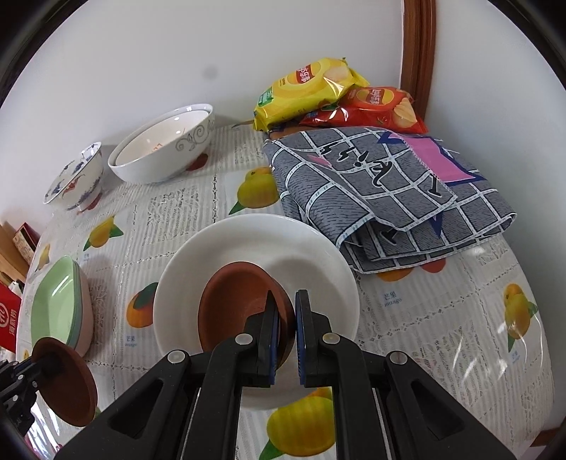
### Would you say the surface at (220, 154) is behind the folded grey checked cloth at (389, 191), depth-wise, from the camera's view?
Yes.

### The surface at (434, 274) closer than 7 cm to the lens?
No.

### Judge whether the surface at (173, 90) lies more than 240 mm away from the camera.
Yes.

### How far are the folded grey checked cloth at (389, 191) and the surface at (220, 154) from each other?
Straight line: 25.3 cm.

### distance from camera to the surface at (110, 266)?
It's 20.6 cm away.

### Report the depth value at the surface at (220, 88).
33.6 cm.

